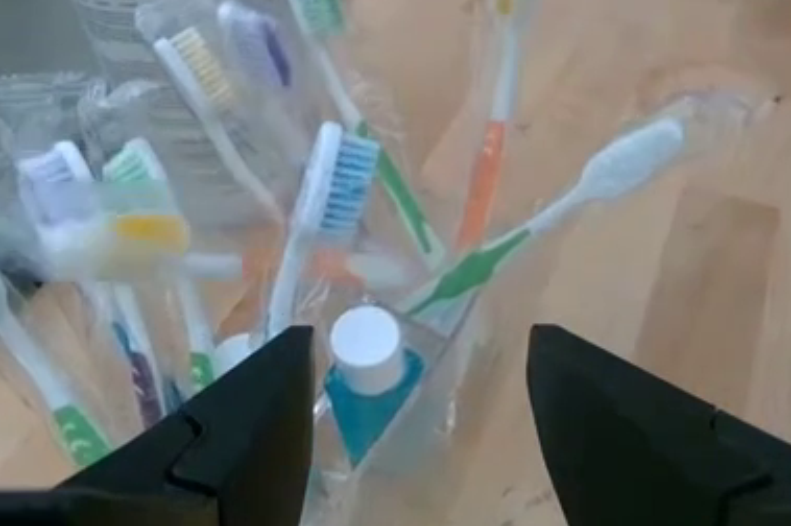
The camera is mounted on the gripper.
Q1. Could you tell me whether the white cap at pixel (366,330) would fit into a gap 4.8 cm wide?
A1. Yes

